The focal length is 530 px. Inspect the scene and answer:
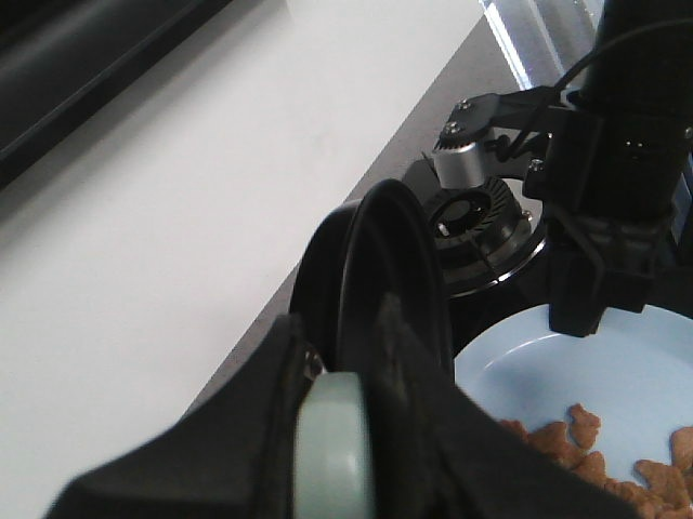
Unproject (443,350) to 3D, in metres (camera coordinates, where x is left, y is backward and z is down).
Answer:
(-0.054, -0.298, 0.065)

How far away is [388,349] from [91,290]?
0.528 meters

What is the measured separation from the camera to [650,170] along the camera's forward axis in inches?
9.78

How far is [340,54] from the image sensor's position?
789mm

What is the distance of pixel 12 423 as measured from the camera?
0.507 metres

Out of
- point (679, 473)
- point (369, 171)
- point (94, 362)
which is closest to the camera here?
point (679, 473)

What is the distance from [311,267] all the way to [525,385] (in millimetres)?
216

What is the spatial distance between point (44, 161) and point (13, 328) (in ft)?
0.534

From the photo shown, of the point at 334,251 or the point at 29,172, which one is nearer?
the point at 334,251

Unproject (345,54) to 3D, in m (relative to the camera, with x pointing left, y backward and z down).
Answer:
(0.002, -0.796, -0.271)

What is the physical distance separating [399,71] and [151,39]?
18.22 inches

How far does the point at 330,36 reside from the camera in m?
0.776

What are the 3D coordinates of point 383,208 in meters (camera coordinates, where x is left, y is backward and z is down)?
(-0.017, -0.248, -0.013)

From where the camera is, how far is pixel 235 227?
26.34 inches

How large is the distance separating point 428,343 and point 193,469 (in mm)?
250

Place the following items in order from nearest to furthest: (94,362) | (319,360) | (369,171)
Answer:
1. (319,360)
2. (94,362)
3. (369,171)

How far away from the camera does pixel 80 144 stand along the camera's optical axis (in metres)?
0.547

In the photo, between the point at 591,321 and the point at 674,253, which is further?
the point at 674,253

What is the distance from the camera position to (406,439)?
0.082 meters

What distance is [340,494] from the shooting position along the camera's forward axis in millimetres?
85

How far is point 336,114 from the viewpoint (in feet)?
2.568

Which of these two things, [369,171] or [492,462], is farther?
[369,171]
